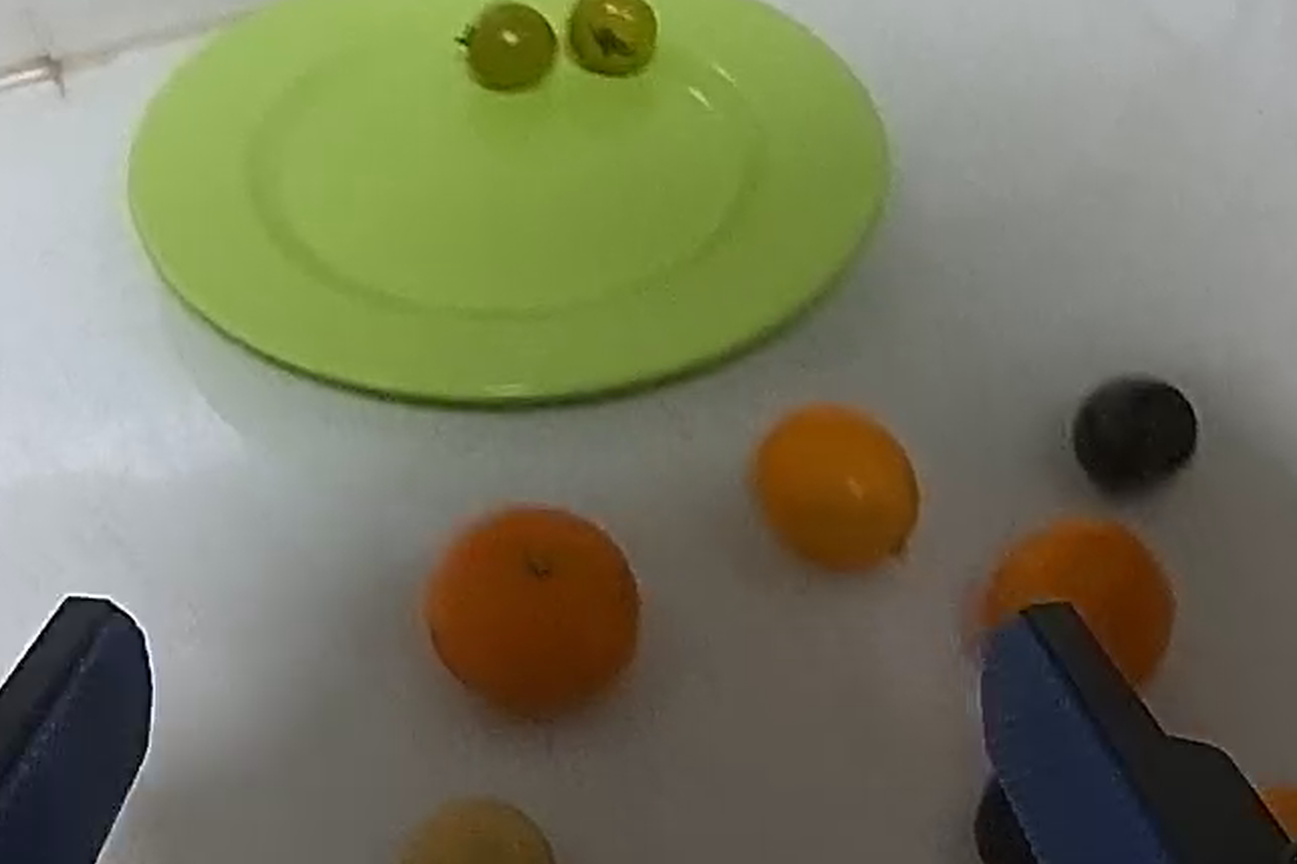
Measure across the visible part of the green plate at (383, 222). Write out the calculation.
True span ≈ 21.3 cm
Opposite edges: (129, 177), (887, 177)
Span in the image = 887 - 129 = 758 px
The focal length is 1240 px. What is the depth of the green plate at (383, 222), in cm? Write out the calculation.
Depth = focal length × true span / span in the image = 1240 × 21.3 / 758 = 34.8 cm
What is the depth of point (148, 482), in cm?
27.6
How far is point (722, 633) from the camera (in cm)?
24.8
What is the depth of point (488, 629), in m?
0.219
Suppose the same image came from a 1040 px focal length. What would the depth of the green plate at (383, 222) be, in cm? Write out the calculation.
Depth = focal length × true span / span in the image = 1040 × 21.3 / 758 = 29.2 cm
